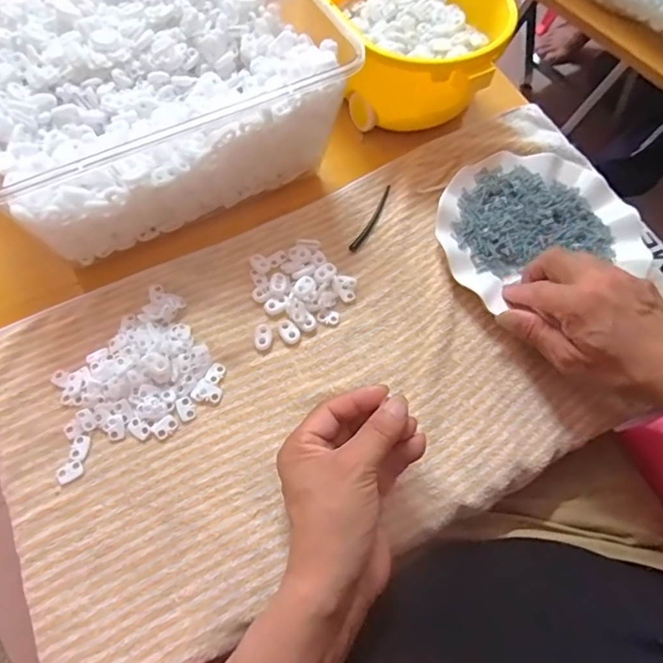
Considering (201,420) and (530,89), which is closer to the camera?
(201,420)

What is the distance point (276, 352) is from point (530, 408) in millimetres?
209

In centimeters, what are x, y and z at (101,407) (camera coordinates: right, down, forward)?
(-18.0, 5.9, 39.0)

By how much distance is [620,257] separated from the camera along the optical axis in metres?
0.483

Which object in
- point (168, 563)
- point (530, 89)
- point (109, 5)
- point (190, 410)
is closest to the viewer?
point (168, 563)

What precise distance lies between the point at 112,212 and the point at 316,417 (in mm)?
224

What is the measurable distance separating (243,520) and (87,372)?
0.557 ft

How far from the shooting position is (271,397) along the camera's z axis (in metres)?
0.411

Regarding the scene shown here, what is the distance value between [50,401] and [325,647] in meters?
0.269

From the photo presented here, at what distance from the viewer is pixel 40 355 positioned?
0.408m

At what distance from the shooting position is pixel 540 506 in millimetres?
442

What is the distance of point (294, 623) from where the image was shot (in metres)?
0.286

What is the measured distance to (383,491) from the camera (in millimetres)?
370

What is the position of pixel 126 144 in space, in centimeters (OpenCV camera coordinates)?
(-16.5, -15.0, 39.0)

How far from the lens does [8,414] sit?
0.389 meters

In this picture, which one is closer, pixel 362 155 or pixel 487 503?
pixel 487 503

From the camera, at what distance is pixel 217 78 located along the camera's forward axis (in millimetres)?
432

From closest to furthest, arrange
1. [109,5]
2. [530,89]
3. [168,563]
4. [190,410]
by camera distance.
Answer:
[168,563] < [190,410] < [109,5] < [530,89]

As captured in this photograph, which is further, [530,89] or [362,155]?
[530,89]

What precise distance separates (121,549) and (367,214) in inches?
13.66

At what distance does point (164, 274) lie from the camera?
0.452m

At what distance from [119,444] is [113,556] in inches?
3.00

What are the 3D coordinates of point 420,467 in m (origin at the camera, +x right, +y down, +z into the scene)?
(0.066, 0.101, 0.395)
